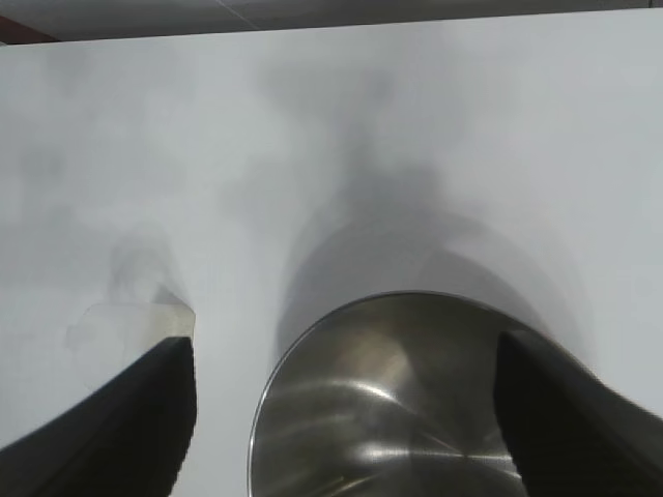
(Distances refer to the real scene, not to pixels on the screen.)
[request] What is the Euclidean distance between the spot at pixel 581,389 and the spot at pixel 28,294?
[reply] 54.1cm.
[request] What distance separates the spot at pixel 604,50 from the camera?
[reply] 33.9cm.
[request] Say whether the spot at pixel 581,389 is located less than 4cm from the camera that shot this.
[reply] No.
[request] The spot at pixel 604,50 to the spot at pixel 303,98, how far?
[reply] 21.4cm.
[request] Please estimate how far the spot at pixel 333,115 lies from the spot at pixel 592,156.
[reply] 18.5cm.
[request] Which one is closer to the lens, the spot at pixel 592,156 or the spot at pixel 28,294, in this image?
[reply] The spot at pixel 592,156.
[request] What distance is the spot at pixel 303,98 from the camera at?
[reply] 42.6cm.
